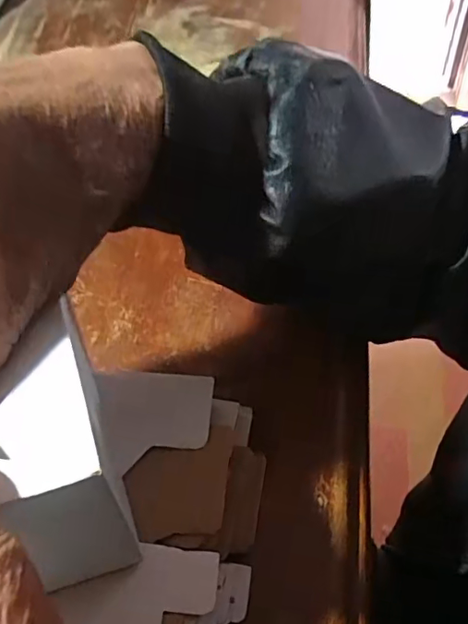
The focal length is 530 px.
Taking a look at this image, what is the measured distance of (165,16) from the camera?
601mm

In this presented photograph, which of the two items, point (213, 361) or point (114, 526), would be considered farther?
point (213, 361)

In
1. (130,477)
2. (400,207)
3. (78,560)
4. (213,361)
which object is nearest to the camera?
(78,560)

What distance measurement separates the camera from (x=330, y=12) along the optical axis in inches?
23.06

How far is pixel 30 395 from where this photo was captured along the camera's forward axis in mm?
174

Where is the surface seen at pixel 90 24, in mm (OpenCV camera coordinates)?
(-143, -267, 611)

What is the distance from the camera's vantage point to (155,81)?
20.7cm

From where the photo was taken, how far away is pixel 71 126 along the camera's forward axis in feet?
0.589

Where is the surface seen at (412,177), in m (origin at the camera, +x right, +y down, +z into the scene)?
(0.080, -0.054, 0.258)

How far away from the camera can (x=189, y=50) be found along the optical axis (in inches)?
22.52

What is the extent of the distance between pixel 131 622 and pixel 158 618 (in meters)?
0.011

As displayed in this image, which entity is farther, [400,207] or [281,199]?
[400,207]

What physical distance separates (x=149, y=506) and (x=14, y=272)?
112mm

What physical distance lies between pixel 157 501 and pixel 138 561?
2.9cm

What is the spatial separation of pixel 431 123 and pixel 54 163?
0.190 m

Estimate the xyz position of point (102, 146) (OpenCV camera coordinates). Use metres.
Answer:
(-0.042, -0.048, 0.186)

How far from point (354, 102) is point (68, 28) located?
437 mm

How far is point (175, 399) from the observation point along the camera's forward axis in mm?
260

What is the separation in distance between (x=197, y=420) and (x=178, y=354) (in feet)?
0.265

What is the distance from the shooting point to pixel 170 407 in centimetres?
25.6

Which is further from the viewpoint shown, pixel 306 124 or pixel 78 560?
pixel 306 124

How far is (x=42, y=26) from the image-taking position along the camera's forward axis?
23.43 inches

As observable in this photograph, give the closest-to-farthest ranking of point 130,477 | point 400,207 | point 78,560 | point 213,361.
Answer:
1. point 78,560
2. point 130,477
3. point 400,207
4. point 213,361
